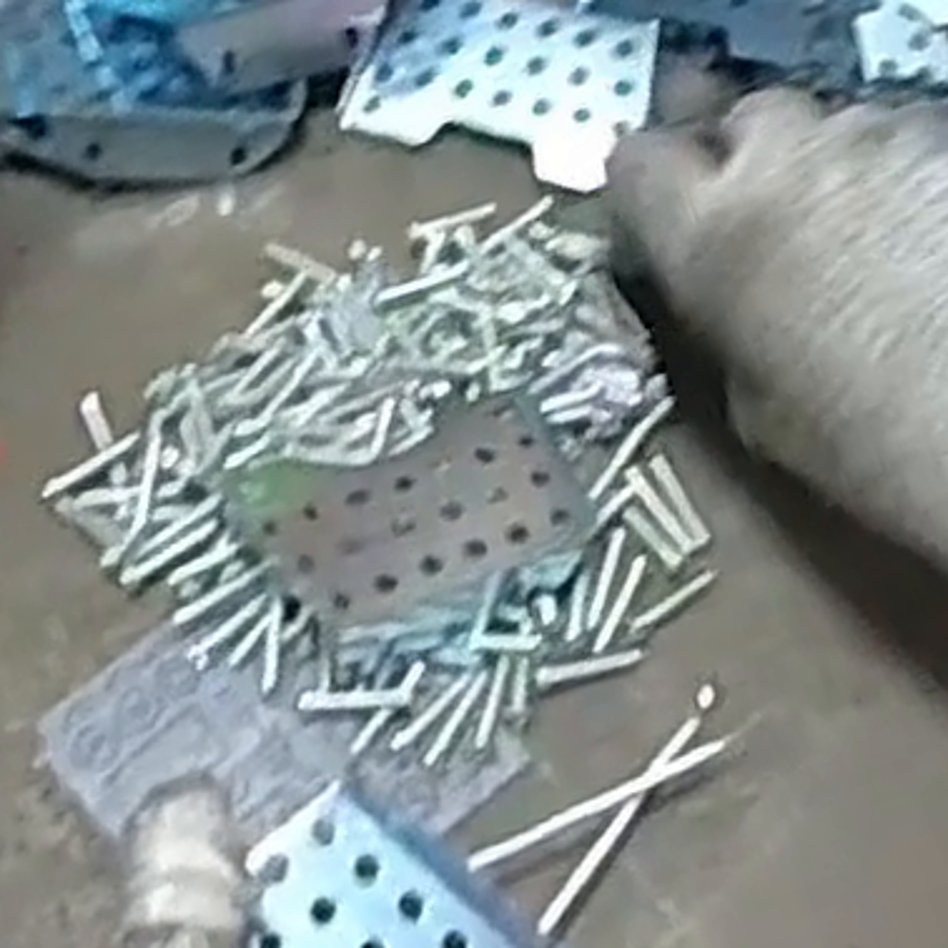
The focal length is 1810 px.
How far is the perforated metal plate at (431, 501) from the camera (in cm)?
37.7
